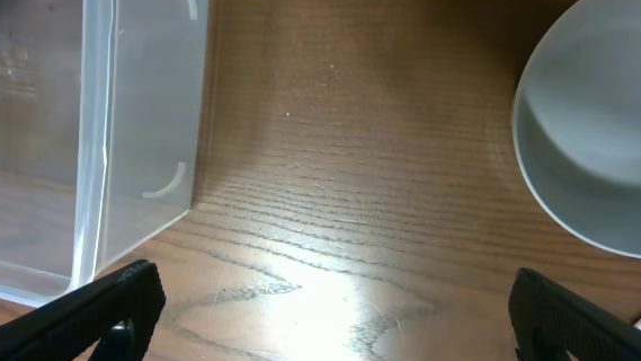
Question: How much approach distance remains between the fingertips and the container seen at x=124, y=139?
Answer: About 15.4 cm along the axis.

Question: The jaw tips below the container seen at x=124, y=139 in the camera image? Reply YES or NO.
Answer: YES.

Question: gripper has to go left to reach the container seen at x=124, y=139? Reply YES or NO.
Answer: YES

